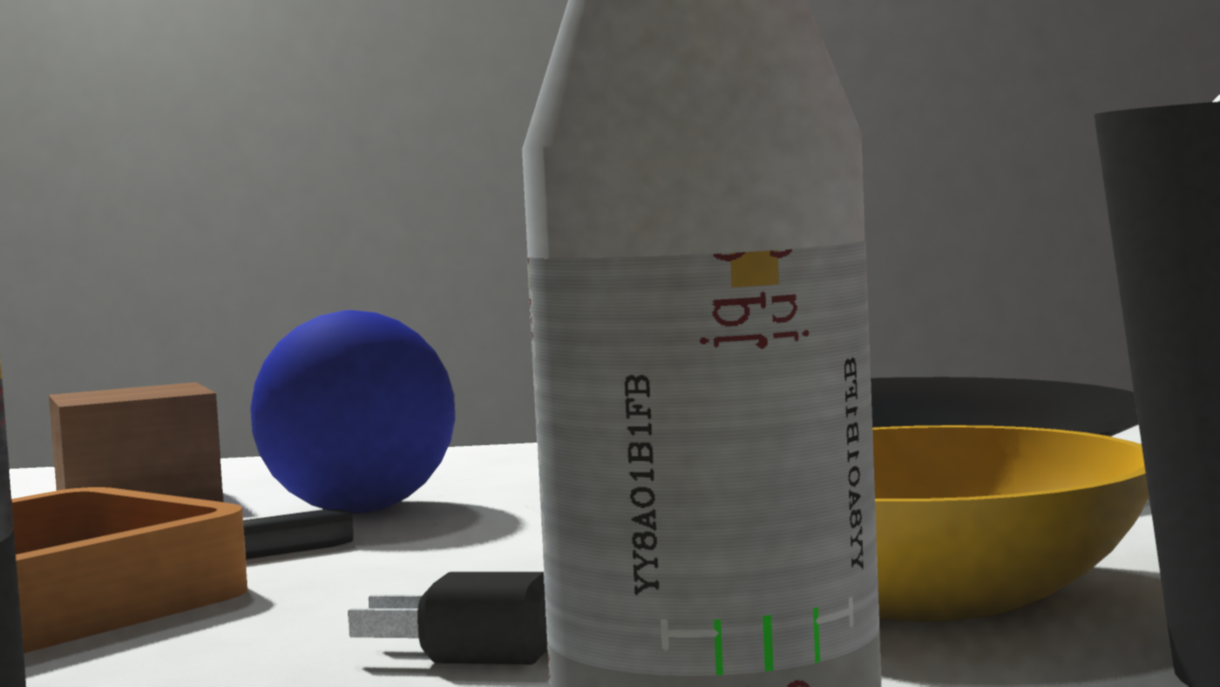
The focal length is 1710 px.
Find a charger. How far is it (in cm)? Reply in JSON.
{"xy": [464, 618], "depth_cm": 36.9}
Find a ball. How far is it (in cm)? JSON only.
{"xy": [352, 411], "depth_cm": 53.1}
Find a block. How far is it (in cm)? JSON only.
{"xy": [138, 440], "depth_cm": 58.3}
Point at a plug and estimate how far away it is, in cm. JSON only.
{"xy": [297, 532], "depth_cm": 50.3}
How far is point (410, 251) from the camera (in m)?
3.32
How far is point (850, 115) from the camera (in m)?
0.24
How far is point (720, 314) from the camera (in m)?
0.23
